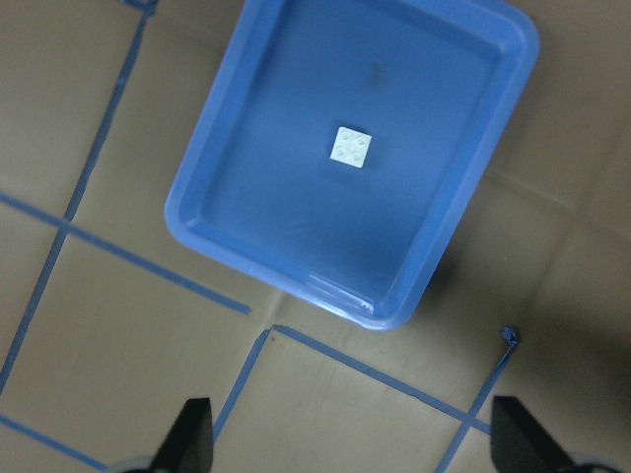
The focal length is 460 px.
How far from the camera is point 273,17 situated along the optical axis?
0.44 meters

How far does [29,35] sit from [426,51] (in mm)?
403

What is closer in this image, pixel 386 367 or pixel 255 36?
pixel 255 36

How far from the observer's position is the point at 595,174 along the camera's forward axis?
45.6 cm

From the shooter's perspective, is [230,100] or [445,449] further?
[445,449]

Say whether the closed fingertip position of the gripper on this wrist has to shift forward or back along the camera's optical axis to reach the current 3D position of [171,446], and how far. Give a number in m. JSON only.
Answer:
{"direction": "back", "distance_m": 0.045}

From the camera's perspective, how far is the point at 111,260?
0.49 metres

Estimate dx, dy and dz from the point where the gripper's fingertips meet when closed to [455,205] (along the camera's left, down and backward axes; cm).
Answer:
(-11.9, -8.9, -27.5)

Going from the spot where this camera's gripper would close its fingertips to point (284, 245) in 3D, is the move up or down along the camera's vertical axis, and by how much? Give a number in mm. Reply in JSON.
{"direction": "up", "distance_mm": 50}

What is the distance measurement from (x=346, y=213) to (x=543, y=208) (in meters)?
0.20

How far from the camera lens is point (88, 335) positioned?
19.56 inches

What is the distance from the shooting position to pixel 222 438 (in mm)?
503

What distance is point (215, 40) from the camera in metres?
0.46

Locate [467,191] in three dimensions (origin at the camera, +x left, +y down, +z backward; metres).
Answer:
(-0.142, -0.044, -0.433)

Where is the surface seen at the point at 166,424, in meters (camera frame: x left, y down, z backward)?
(0.168, 0.205, -0.504)

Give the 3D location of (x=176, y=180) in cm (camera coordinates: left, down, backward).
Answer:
(13.6, -5.6, -44.1)

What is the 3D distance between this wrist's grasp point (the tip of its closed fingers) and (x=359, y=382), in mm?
345

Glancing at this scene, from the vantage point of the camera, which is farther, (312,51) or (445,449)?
(445,449)

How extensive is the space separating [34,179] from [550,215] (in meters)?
0.54

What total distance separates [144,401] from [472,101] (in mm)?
470

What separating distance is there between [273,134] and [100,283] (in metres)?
0.24

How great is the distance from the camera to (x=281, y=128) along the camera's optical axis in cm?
46.3

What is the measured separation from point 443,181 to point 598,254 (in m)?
0.18

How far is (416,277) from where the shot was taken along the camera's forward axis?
0.44 m

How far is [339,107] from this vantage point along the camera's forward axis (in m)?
0.46
